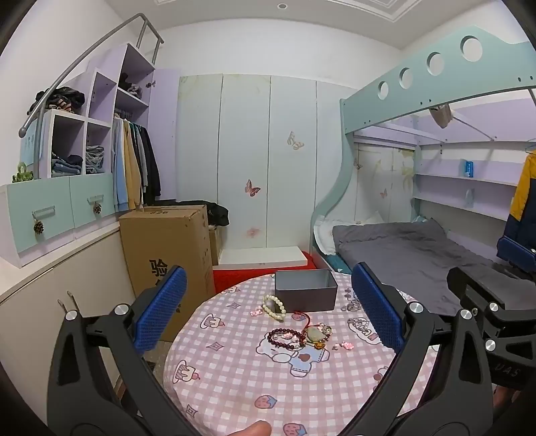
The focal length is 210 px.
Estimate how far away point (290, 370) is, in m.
0.266
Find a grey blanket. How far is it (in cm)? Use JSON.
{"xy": [412, 258], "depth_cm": 105.4}
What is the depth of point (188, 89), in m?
1.440
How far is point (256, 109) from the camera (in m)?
1.536
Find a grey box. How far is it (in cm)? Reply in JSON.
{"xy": [302, 289], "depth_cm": 42.2}
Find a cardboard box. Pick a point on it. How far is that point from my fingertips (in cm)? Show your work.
Where the fingertips would meet: pixel (269, 261), depth ≈ 13.1 cm
Cardboard box: pixel (214, 230), depth ≈ 134.5 cm
Forward = object depth − fingertip depth = 134.5 − 13.1 = 121.4 cm
Right of the fingertips ≈ -36.3 cm
Down from the fingertips ≈ 12.5 cm
Total distance = √(forward² + right² + down²) = √(121.4² + (-36.3)² + 12.5²) = 127.3 cm
